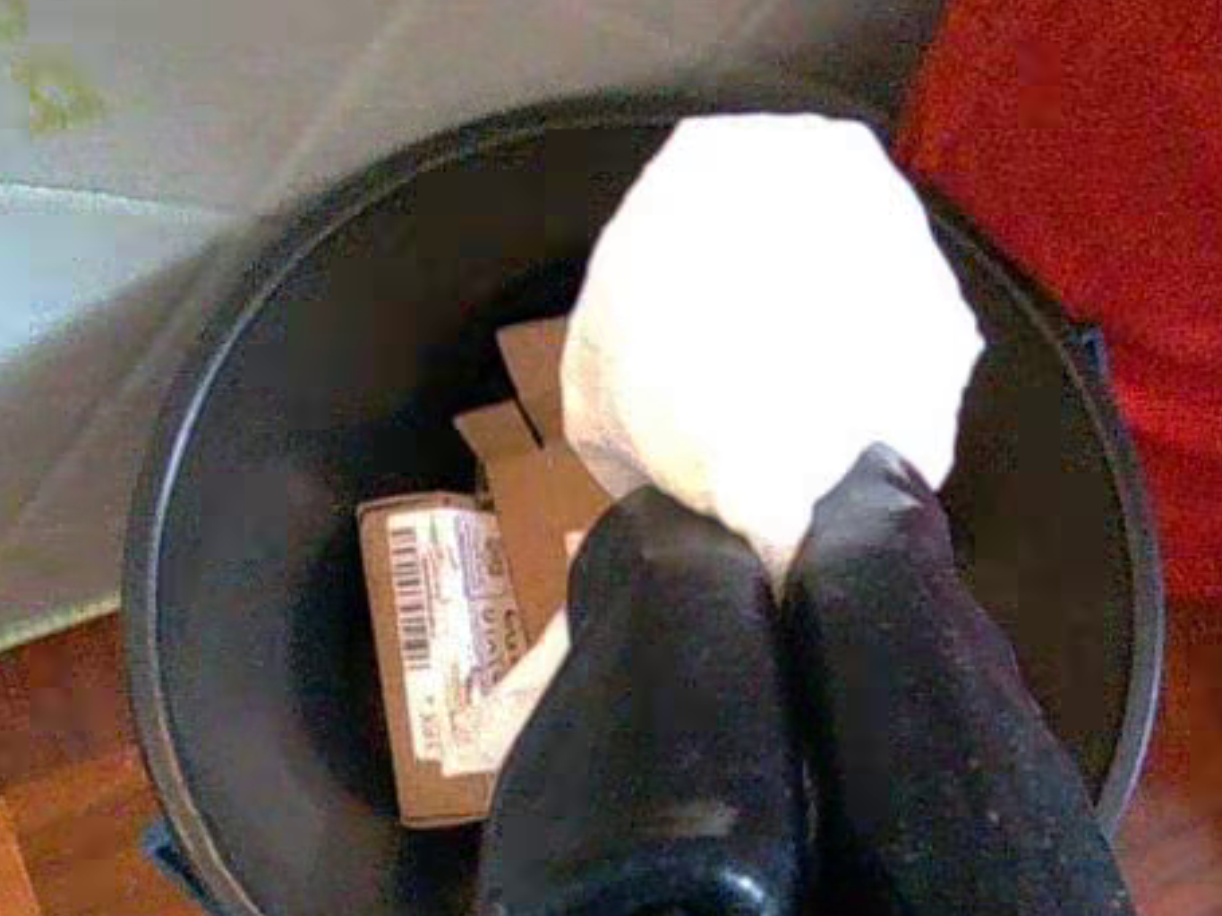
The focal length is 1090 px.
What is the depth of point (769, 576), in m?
0.071
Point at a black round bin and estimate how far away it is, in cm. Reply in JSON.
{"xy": [208, 439], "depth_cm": 33.0}
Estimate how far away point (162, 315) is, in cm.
34.7
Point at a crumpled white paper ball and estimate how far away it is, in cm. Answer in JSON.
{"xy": [769, 323], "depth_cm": 8.1}
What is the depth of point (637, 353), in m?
0.081
